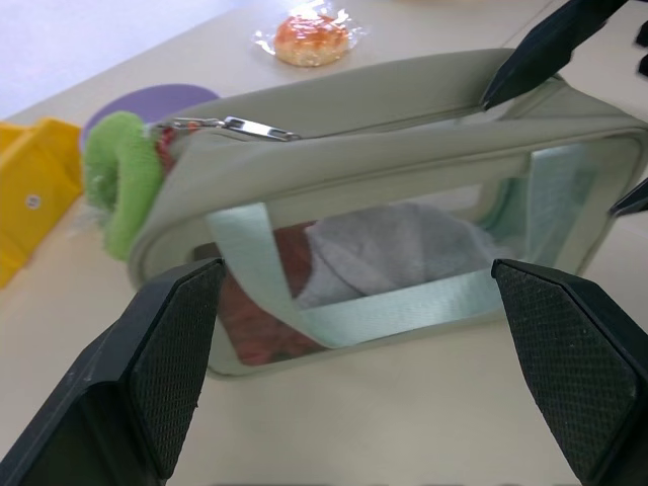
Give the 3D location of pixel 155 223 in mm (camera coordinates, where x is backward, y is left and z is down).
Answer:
(-158, 67, -8)

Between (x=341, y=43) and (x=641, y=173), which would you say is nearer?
(x=641, y=173)

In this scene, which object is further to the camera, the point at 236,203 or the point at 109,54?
the point at 109,54

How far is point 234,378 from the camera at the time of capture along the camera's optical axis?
0.857 feet

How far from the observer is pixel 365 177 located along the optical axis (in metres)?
0.161

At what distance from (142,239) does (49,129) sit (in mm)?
262

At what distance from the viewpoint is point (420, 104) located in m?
0.200

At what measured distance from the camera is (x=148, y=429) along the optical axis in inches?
2.44

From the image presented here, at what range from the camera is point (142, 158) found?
196 mm

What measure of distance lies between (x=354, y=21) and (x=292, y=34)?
121mm

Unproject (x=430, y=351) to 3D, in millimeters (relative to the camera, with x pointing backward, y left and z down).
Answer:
(-264, -71, 71)

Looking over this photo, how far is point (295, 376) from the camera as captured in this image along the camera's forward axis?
10.27 inches

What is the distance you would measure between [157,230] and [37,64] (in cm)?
69.1

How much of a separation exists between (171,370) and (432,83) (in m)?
0.185

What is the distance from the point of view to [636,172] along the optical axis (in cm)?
19.1

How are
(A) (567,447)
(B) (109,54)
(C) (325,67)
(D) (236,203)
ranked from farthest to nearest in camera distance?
(B) (109,54) > (C) (325,67) > (D) (236,203) > (A) (567,447)

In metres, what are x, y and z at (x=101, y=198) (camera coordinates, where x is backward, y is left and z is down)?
(-0.237, 0.133, -0.027)

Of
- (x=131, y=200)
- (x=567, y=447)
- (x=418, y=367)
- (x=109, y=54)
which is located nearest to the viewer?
(x=567, y=447)

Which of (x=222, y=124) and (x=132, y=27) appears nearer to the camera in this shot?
(x=222, y=124)

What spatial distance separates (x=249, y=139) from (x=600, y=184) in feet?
0.564

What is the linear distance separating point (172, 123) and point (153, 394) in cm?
16.1

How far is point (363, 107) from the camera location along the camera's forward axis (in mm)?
198

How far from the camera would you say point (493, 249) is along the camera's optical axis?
247 millimetres
